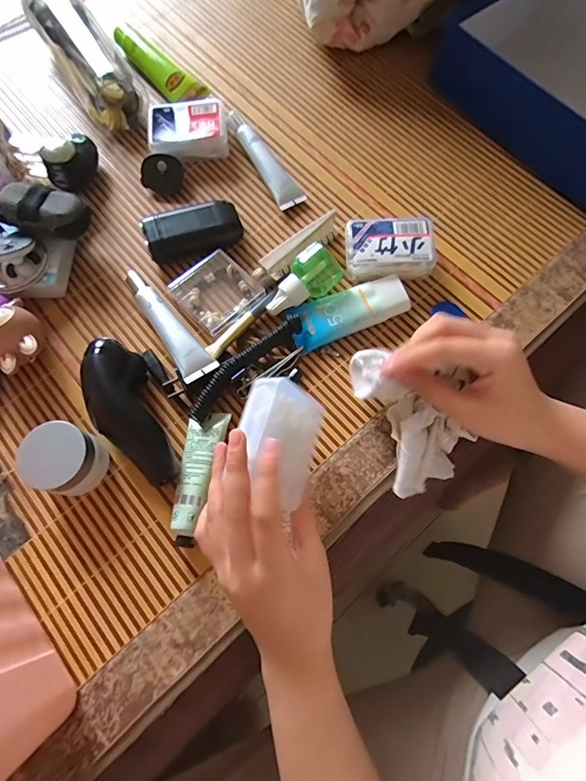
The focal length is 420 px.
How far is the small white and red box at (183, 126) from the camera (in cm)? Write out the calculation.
Edge pixels: (147, 129), (227, 129)
Real size: about 9.0 cm
Apparent size = 227 - 147 = 80 px
Distance = focal length * real size / apparent size = 420 * 9.0 / 80 = 47.2 cm
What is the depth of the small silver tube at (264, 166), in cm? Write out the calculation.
Edge pixels: (233, 110), (293, 207)
Real size: about 12.8 cm
Apparent size = sqrt((293 - 233)^2 + (207 - 110)^2) = 114 px
Distance = focal length * real size / apparent size = 420 * 12.8 / 114 = 47.2 cm
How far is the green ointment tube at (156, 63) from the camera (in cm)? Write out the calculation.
Edge pixels: (114, 27), (201, 99)
Real size: about 13.6 cm
Apparent size = sqrt((201 - 114)^2 + (99 - 27)^2) = 113 px
Distance = focal length * real size / apparent size = 420 * 13.6 / 113 = 50.5 cm
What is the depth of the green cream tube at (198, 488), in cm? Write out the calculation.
Edge pixels: (214, 413), (176, 545)
Real size: about 11.3 cm
Apparent size = sqrt((214 - 176)^2 + (545 - 413)^2) = 137 px
Distance = focal length * real size / apparent size = 420 * 11.3 / 137 = 34.6 cm
